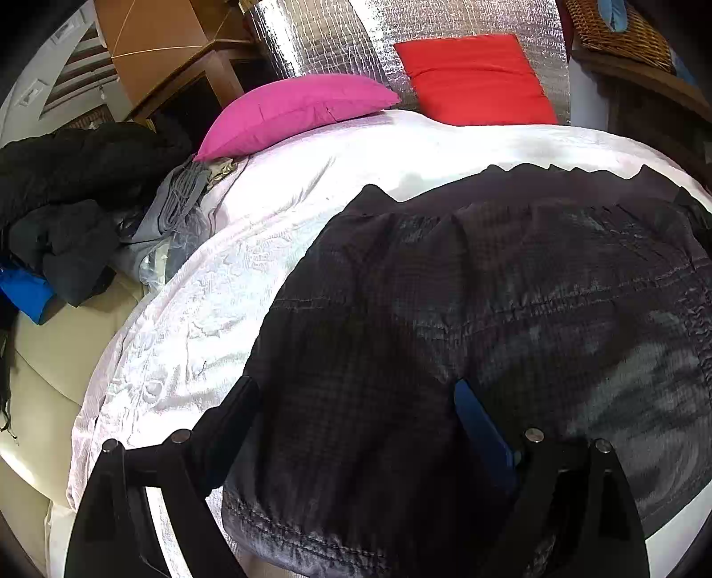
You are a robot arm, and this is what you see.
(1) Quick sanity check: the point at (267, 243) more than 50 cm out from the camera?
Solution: no
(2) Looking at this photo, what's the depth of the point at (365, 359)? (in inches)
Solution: That's 4.5 in.
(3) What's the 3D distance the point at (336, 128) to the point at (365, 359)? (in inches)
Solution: Roughly 16.8 in in a straight line.
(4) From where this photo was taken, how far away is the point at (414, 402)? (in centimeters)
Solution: 10.2 cm.
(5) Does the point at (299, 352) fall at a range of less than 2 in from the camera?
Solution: no
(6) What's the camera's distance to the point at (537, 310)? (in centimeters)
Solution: About 10.6 cm from the camera.
